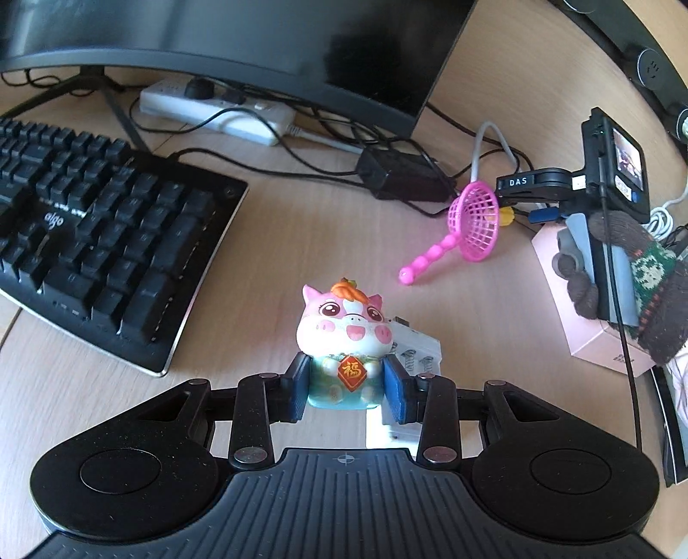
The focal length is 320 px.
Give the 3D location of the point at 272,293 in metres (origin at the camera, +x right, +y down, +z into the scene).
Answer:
(-0.051, 0.006, 0.217)

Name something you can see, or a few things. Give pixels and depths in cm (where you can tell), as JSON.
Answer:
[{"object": "white battery holder", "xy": [419, 348]}, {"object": "pink box", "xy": [602, 344], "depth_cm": 27.4}, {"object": "white power strip", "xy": [213, 109], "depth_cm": 28.5}, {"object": "black keyboard", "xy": [99, 241], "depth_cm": 13.8}, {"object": "black adapter", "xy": [402, 176], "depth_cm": 31.9}, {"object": "pink toy net", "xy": [466, 226]}]

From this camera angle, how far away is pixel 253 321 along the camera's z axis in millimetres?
198

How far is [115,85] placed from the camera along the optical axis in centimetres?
27.4

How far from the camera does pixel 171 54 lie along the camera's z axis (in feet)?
0.520

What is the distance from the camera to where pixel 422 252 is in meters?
0.305

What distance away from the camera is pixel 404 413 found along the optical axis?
0.101 meters

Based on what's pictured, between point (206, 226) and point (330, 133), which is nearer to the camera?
point (206, 226)

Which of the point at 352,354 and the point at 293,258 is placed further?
the point at 293,258

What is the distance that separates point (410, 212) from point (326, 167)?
0.101 m

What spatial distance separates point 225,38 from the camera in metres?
0.162

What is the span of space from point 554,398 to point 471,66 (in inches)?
14.37

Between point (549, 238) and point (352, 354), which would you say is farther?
point (549, 238)

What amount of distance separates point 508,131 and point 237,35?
0.322 metres

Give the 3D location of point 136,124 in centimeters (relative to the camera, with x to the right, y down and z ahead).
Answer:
(-23.2, -17.7, 26.6)

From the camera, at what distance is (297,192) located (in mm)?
289

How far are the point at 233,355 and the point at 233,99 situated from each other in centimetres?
27.5

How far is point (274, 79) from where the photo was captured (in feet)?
0.651
